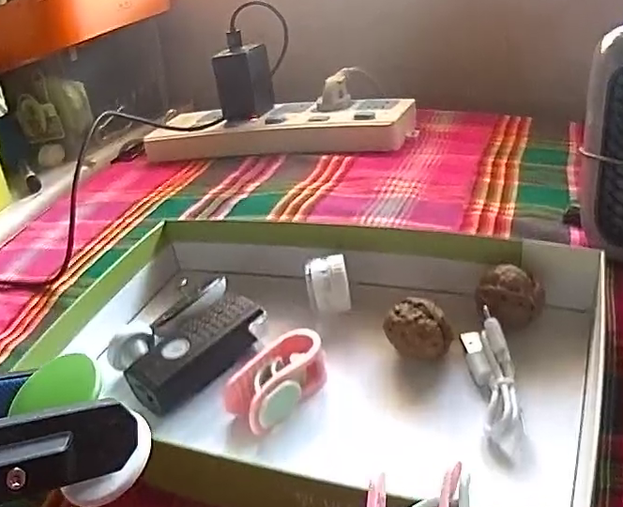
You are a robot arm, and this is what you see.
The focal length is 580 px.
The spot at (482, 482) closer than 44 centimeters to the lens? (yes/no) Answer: yes
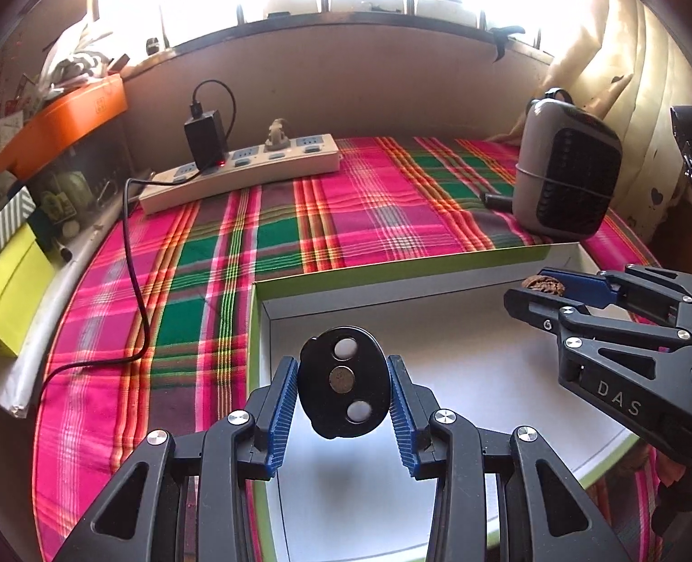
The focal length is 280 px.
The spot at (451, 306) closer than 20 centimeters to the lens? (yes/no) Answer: yes
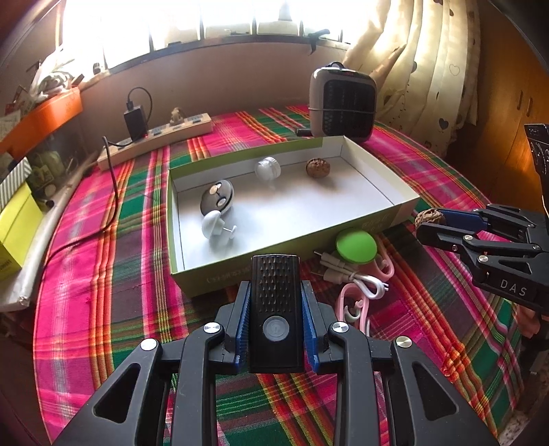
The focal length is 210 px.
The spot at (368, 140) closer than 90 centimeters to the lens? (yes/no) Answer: yes
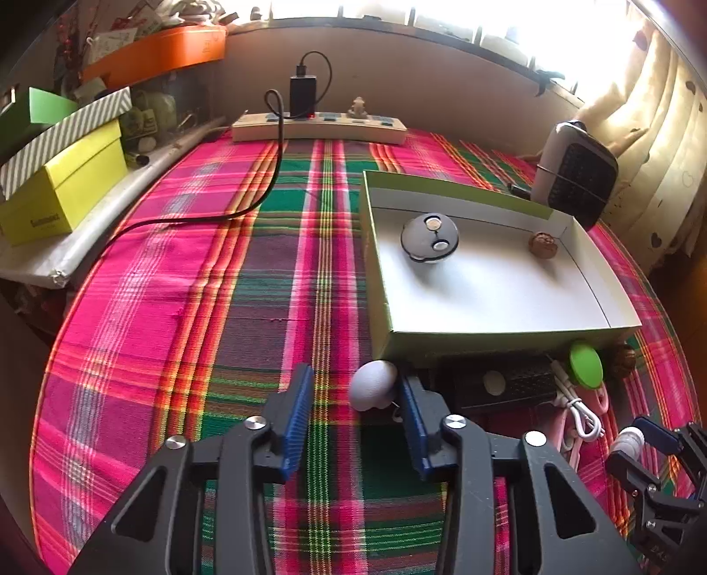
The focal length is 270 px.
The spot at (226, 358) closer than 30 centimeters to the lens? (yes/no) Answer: yes
